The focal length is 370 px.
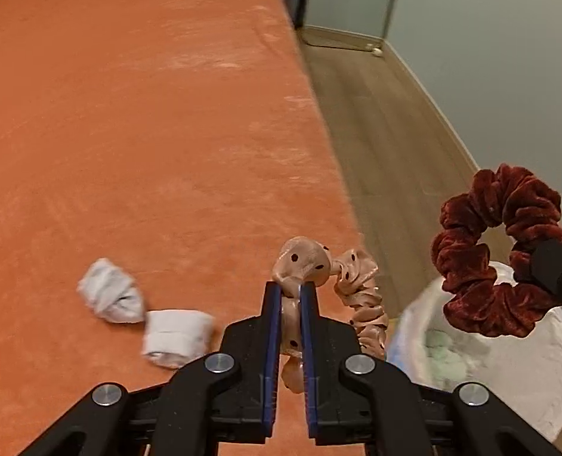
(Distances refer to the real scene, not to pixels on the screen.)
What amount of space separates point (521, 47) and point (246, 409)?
136.5 centimetres

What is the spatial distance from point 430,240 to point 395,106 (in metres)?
0.76

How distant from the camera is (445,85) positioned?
142.2cm

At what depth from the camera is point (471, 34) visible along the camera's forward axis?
119.0cm

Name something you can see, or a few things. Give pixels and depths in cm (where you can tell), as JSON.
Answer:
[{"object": "orange bedspread", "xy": [80, 137], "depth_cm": 51.6}, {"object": "white-lined trash bin", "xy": [528, 370], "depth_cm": 41.4}, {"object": "beige dotted scrunchie", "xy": [337, 287]}]

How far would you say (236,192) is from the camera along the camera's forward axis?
48.4 cm

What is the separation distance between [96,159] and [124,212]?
119 millimetres

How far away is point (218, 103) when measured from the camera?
0.60 metres

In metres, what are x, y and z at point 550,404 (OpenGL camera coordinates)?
(0.340, -0.237, -0.336)

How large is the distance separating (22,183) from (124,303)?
287 millimetres

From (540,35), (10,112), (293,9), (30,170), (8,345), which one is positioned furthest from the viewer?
(293,9)

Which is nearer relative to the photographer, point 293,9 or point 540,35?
point 540,35

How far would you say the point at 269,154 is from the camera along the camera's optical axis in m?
0.54

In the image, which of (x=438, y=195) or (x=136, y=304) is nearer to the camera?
(x=136, y=304)

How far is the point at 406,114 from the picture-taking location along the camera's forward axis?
1.55m

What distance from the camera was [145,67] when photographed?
657 millimetres

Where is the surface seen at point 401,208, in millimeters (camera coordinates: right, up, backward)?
(407, 61, -1194)

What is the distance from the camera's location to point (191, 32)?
2.531 feet
